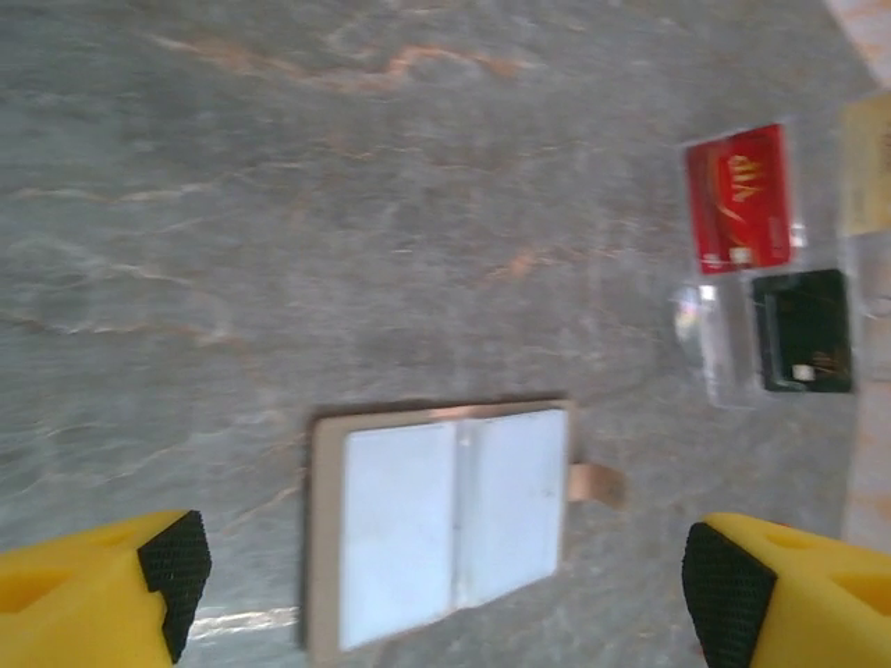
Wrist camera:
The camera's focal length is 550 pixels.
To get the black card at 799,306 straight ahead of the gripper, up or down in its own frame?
Down
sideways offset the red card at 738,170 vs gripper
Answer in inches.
7.6 inches right
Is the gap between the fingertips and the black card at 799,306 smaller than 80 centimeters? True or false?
True
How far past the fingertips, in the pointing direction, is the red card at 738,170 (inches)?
12.0 inches
